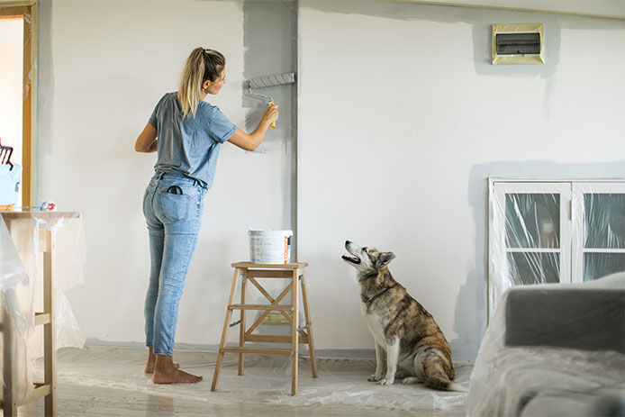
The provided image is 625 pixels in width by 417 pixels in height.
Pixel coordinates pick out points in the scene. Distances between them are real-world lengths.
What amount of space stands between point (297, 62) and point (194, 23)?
0.67m

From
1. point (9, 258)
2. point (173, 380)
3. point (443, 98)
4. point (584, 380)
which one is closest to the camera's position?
point (584, 380)

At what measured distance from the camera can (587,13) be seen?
9.30 feet

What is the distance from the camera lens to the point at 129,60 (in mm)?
3117

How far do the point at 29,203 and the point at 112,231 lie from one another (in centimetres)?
53

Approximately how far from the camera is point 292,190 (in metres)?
3.04

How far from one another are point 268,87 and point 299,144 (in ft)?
1.28

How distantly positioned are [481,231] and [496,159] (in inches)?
15.8

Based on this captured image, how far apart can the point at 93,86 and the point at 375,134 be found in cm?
170

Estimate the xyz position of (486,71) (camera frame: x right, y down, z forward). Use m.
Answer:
(0.97, -0.76, 2.92)

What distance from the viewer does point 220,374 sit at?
2.69 meters

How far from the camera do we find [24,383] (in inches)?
70.1

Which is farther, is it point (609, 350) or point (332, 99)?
point (332, 99)

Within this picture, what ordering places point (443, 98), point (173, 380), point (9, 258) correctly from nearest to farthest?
point (9, 258), point (173, 380), point (443, 98)

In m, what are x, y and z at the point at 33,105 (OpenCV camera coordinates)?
(-1.67, -0.62, 3.15)

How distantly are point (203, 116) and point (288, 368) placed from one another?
140cm

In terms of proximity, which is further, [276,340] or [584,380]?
[276,340]

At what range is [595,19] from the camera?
2871 mm

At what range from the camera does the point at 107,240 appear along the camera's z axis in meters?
3.10

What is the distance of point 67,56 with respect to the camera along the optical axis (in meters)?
3.17

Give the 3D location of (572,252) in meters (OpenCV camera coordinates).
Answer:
(1.39, 0.24, 2.82)

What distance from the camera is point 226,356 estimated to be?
9.83 ft

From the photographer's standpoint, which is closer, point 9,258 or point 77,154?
point 9,258
